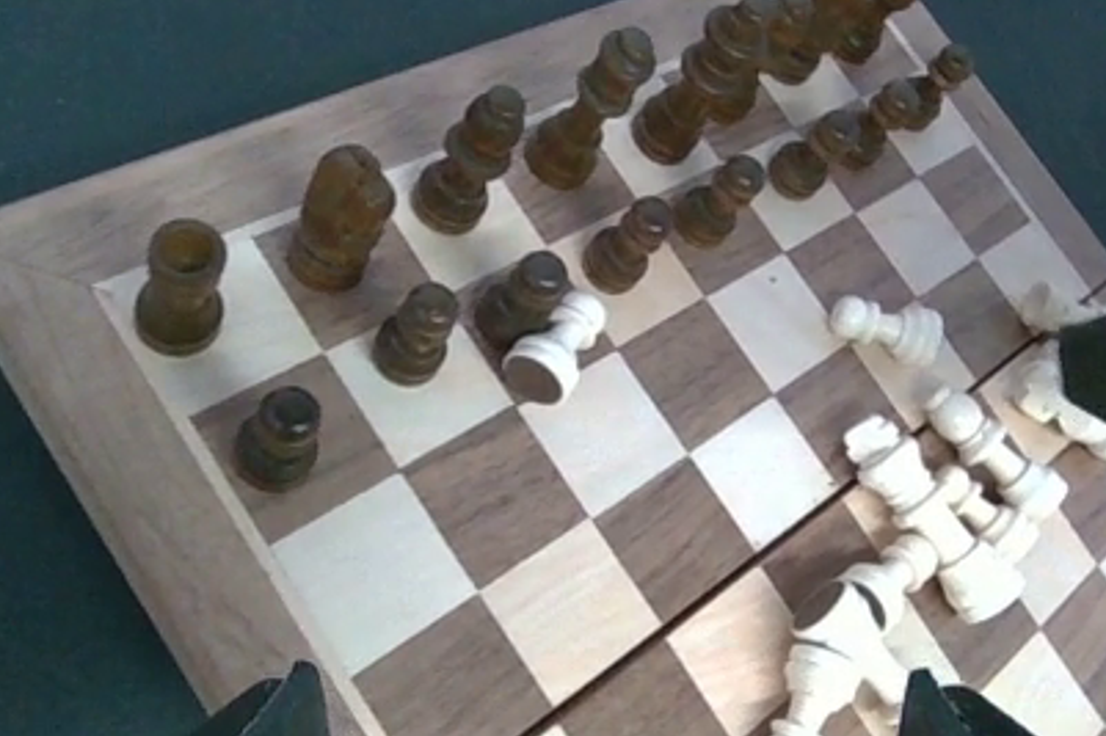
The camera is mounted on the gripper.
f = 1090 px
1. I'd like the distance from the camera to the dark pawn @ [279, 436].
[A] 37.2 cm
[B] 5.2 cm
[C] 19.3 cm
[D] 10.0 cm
[C]
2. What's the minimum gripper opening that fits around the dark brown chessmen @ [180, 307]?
1.3 cm.
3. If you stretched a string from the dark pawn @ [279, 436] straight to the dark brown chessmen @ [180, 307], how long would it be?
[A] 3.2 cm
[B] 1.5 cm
[A]
